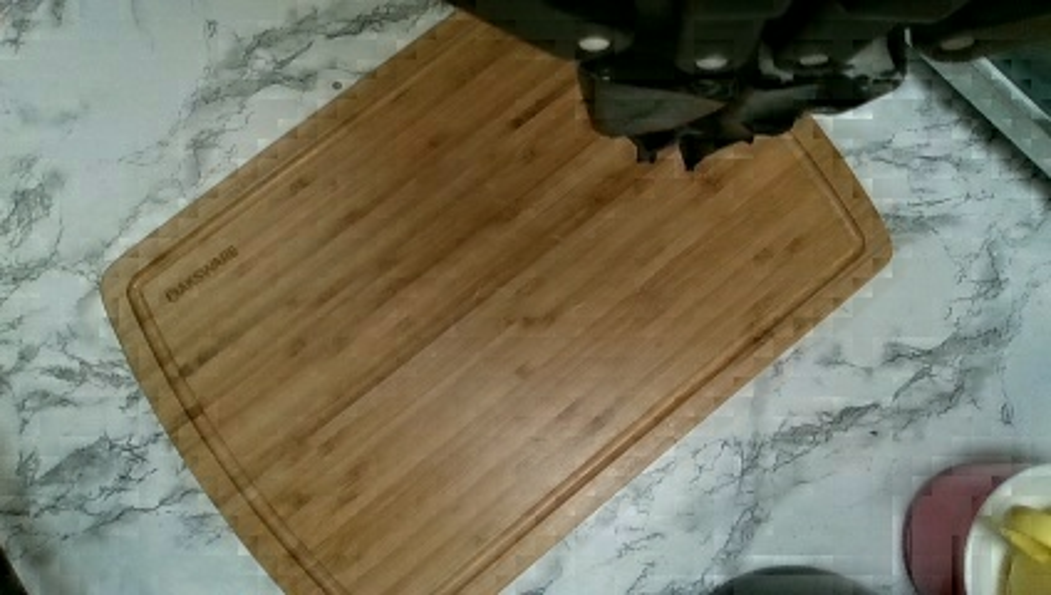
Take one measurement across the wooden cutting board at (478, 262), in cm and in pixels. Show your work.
Actual size ~ 29.5 cm
Edge pixels: (350, 89), (634, 474)
Size in pixels = sqrt((634 - 350)**2 + (474 - 89)**2) = 478 px
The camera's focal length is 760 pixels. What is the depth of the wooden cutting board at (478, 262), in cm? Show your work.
Depth = focal length * actual size / size in pixels = 760 * 29.5 / 478 = 46.9 cm
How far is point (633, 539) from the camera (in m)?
0.44
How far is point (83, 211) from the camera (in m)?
0.48
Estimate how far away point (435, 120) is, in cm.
48.1
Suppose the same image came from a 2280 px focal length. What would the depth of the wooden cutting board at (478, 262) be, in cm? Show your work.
Depth = focal length * actual size / size in pixels = 2280 * 29.5 / 478 = 140.7 cm
